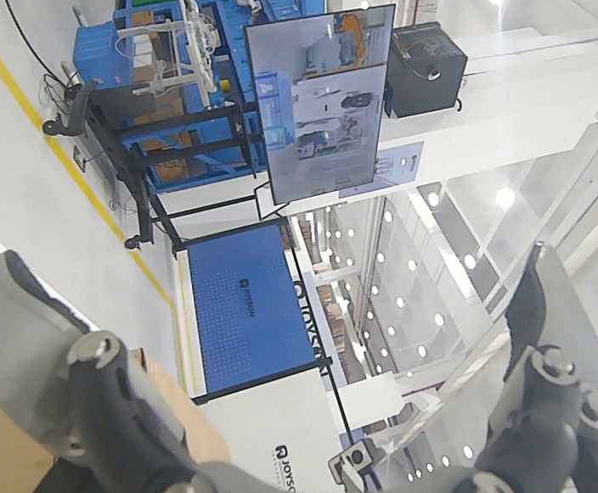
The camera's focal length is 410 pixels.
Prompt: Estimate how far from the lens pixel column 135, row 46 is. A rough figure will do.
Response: 333 centimetres

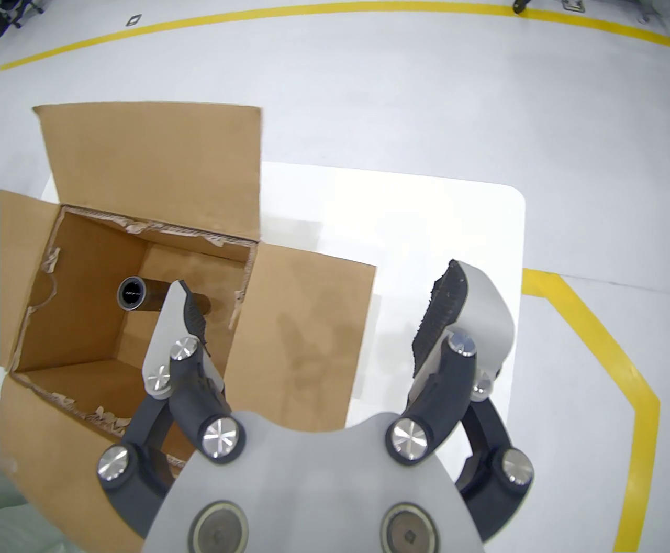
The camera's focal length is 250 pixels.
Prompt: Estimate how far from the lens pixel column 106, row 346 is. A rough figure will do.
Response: 41 centimetres

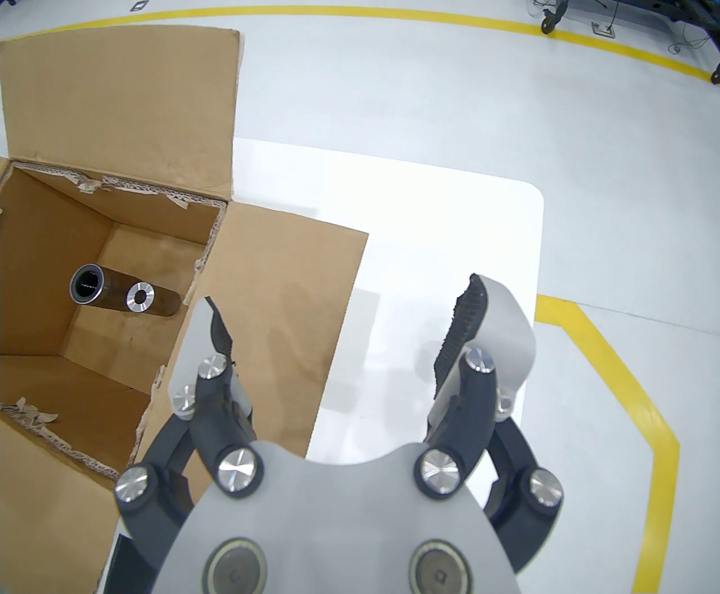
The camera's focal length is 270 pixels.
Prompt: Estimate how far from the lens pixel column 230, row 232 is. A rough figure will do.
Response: 22 centimetres

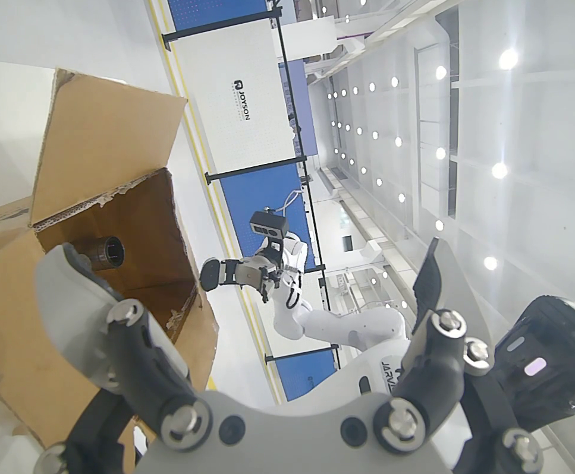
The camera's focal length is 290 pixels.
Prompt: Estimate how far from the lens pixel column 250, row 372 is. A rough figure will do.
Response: 368 centimetres

